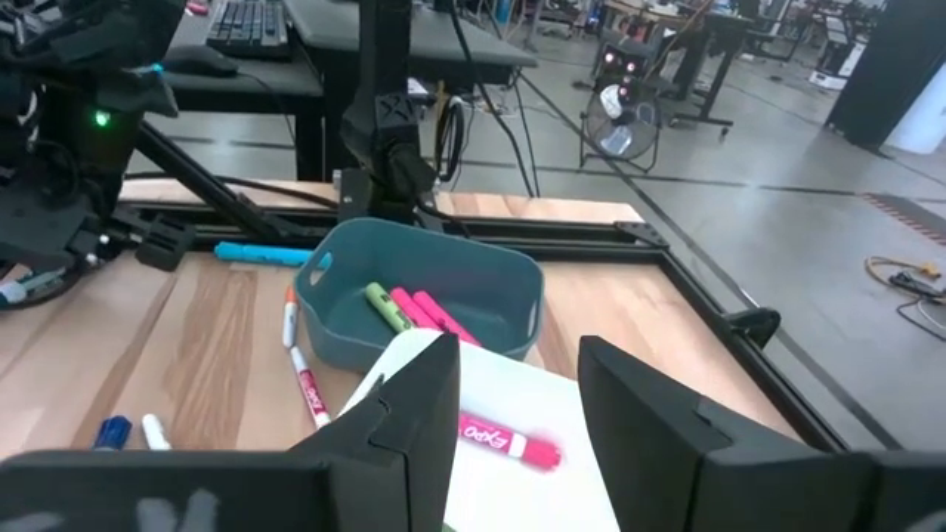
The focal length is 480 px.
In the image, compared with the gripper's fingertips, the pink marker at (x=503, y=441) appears lower.
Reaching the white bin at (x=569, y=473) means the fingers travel 0.06 m right, 0.22 m down and 0.19 m forward.
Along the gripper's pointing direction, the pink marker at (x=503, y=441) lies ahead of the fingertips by 0.20 m.
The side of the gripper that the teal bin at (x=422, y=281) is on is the left.
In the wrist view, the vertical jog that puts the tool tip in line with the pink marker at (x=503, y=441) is 0.20 m down.
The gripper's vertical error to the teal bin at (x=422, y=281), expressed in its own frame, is 0.13 m down.
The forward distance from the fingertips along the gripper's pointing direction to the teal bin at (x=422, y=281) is 0.37 m.
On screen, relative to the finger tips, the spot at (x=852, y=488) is lower.
